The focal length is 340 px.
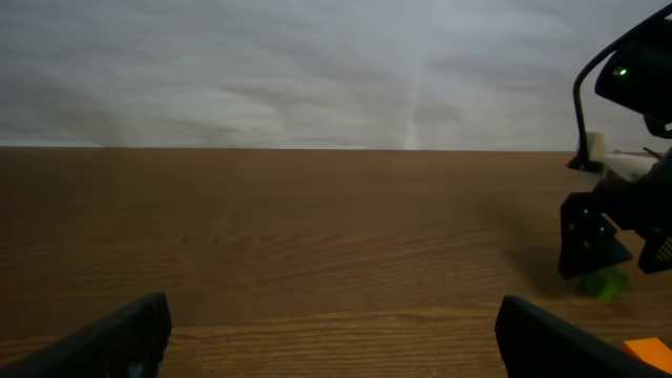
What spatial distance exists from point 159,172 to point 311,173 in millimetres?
239

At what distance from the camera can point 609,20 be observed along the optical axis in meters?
0.60

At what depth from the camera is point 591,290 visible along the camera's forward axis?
1.183 feet

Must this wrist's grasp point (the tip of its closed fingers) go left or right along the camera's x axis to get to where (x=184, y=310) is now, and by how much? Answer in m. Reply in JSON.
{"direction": "left", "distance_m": 0.132}

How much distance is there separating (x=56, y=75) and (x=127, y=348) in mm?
638

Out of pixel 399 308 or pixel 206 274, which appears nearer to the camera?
pixel 399 308

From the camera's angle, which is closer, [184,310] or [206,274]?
[184,310]

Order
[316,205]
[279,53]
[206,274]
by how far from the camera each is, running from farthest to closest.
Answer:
1. [279,53]
2. [316,205]
3. [206,274]

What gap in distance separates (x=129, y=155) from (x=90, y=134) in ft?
0.29

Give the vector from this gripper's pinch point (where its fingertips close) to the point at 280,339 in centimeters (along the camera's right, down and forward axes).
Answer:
(-4.2, 9.1, 19.0)

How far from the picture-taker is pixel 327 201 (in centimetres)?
48.7

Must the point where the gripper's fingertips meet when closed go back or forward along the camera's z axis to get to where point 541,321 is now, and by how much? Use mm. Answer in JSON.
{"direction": "back", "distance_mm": 21}

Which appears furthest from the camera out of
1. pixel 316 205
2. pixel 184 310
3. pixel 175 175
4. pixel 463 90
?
pixel 463 90

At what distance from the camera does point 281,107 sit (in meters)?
0.61

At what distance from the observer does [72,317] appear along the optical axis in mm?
292

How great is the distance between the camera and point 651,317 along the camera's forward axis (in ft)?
1.10

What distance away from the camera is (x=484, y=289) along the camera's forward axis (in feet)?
1.16

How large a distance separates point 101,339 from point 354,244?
0.34 meters

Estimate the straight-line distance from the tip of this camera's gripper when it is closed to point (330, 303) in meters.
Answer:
0.24

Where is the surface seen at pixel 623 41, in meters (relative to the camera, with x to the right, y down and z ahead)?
(0.236, -0.119, 0.271)

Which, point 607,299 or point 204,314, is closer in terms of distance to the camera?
point 204,314

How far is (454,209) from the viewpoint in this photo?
494 mm

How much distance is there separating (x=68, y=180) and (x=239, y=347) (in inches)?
15.82

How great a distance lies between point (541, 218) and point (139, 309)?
1.756ft

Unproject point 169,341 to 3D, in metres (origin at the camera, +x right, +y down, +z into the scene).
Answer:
(-0.132, 0.125, 0.278)

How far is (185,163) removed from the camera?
1.845ft

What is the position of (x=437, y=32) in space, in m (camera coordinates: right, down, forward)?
(0.182, -0.268, 0.575)
